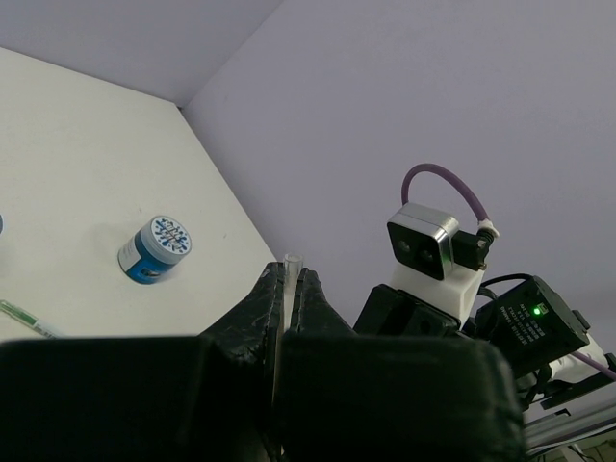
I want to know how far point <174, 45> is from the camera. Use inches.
28.9
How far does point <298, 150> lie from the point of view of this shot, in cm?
81.7
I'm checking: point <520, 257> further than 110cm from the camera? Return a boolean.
false
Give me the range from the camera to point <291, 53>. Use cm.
80.1
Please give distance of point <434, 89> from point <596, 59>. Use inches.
9.8
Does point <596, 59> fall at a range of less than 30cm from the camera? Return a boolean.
false
